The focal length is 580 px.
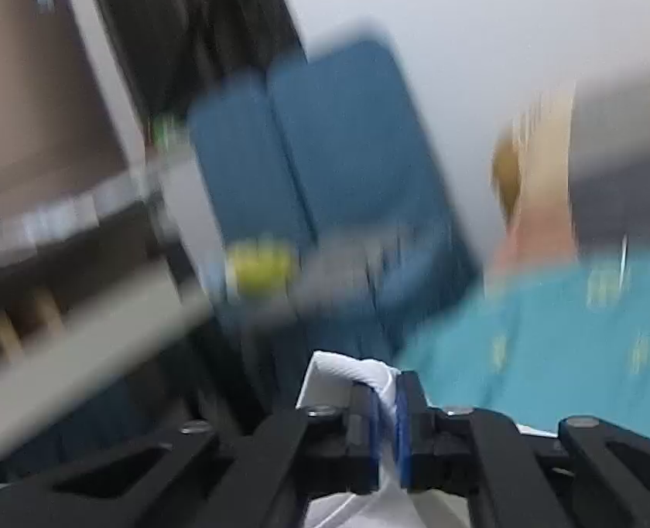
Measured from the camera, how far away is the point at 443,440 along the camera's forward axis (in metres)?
0.09

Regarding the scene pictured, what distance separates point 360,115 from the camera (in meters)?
1.38

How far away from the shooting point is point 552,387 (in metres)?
0.60

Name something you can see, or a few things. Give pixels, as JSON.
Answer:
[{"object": "white garment", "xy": [347, 376]}]

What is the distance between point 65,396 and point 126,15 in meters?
1.65

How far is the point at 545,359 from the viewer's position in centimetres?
65.7

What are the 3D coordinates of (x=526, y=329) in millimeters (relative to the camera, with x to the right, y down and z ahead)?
(271, 90, 741)

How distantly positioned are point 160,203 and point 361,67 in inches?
26.30

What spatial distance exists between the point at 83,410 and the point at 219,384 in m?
0.44

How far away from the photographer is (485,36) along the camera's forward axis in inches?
46.03

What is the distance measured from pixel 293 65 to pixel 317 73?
0.238 ft

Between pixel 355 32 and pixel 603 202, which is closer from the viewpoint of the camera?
pixel 603 202

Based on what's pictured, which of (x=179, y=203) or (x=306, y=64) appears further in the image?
(x=179, y=203)

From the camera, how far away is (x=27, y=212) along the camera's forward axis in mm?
1743

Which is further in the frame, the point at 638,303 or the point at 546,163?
the point at 546,163

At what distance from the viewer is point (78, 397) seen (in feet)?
2.45

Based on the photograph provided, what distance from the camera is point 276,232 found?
1551 millimetres

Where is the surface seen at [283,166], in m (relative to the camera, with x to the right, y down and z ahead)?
(-0.110, -0.254, 1.493)
